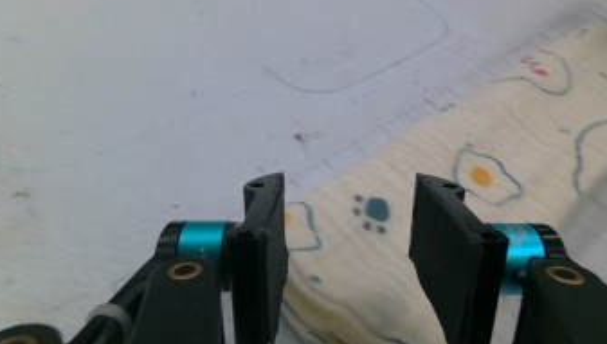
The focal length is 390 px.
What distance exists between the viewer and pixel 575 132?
7.82 inches

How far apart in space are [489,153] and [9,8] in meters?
0.26

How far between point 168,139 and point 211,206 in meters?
0.04

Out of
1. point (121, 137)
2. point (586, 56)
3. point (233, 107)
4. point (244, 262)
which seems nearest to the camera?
point (244, 262)

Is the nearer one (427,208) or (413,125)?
(427,208)

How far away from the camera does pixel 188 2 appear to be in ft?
0.80

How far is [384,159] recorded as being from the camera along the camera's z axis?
0.529 ft

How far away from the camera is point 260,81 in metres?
0.21

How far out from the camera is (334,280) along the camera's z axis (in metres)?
0.11

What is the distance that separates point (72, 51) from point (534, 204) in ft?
0.77

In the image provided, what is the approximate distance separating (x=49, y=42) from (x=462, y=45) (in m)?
0.24

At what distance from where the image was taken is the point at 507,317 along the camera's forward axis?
0.14 meters

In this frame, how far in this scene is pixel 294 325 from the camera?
0.12 meters

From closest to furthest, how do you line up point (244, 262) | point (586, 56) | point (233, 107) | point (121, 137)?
1. point (244, 262)
2. point (121, 137)
3. point (233, 107)
4. point (586, 56)

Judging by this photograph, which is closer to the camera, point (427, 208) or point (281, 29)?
point (427, 208)

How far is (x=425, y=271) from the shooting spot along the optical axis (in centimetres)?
9.3

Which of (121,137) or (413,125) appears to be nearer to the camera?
(121,137)

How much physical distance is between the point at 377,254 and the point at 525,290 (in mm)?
54

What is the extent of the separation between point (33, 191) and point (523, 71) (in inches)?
9.46

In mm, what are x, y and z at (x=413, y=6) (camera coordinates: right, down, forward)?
(79, -119, 283)

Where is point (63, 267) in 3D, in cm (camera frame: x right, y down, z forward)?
(-8.3, 3.3, 13.5)

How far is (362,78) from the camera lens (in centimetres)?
22.3

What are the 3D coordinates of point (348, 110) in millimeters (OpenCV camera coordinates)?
(24, -32, 204)
